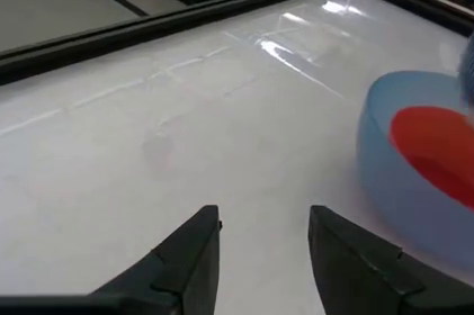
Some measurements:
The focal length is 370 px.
Where in the image do you see the orange-red bowl, and how far from the camera (in inches)? Answer: (470, 163), 11.5 inches
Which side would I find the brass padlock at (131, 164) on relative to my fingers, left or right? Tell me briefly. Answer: This photo doesn't show any brass padlock.
